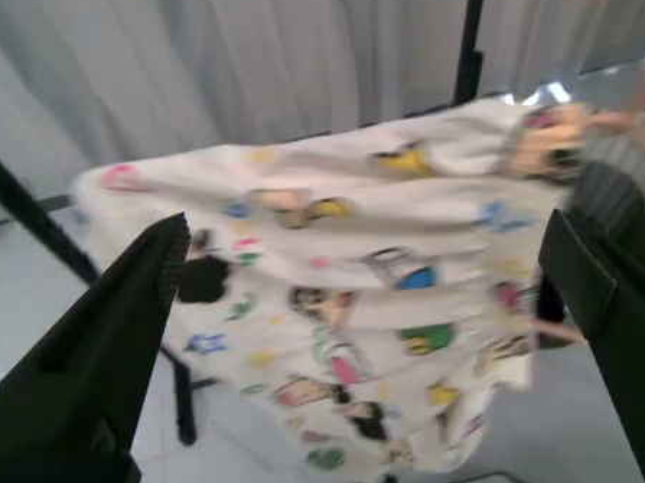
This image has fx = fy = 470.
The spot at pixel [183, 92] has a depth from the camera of 1.41 m.
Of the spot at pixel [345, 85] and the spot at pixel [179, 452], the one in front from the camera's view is the spot at pixel [179, 452].
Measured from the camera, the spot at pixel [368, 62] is 1.42 m away.
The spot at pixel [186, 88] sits 1.40 m from the camera.
